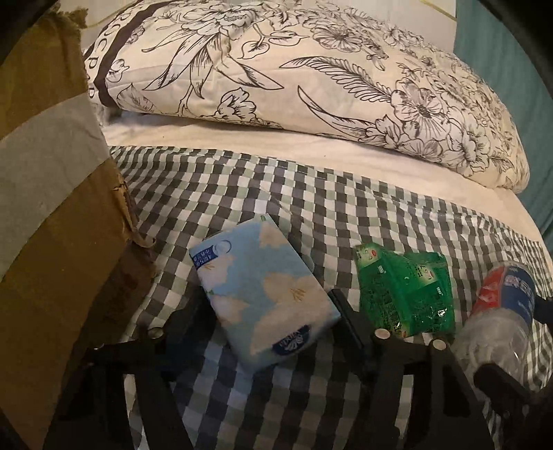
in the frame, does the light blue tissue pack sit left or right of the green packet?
left

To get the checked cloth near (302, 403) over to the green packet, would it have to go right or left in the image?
right

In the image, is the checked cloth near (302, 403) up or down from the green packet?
down

